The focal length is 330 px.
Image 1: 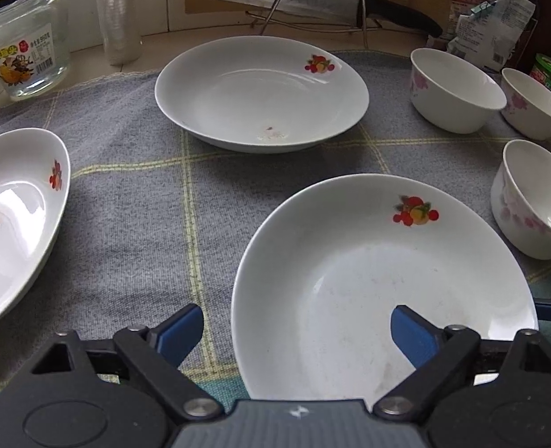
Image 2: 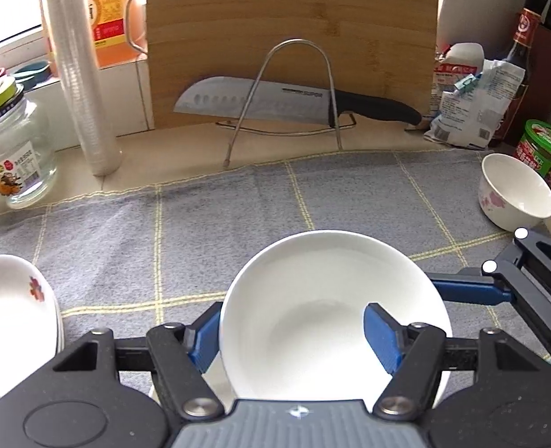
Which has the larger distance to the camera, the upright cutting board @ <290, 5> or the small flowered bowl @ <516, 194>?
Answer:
the small flowered bowl
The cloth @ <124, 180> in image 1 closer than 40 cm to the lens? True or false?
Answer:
true
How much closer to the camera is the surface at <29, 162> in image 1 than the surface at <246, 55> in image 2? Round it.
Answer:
11 cm
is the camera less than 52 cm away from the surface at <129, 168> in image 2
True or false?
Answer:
true
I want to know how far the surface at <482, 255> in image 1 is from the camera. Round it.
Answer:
19 cm
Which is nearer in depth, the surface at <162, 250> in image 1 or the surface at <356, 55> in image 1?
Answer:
the surface at <162, 250> in image 1
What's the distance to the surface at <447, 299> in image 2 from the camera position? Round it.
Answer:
15 cm
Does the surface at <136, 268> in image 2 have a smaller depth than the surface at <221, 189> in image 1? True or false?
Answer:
false
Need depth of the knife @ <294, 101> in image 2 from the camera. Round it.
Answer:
36 cm
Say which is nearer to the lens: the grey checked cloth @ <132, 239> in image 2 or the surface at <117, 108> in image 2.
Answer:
the grey checked cloth @ <132, 239> in image 2
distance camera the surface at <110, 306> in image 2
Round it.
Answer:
26 cm
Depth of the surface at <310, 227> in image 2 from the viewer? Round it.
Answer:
33 cm
